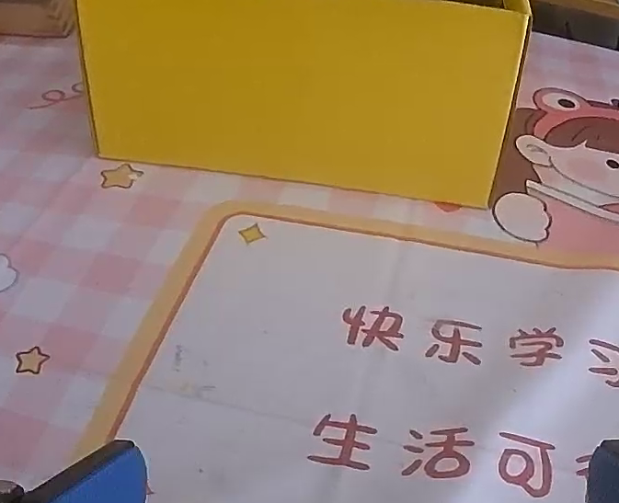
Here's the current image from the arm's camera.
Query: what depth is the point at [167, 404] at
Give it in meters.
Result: 0.271
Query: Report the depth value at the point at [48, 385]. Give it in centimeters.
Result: 27.6
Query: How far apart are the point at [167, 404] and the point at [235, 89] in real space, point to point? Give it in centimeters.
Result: 17.1
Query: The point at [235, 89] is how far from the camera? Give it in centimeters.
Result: 35.6
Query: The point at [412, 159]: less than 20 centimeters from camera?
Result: no
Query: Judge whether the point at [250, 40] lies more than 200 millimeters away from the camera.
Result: yes
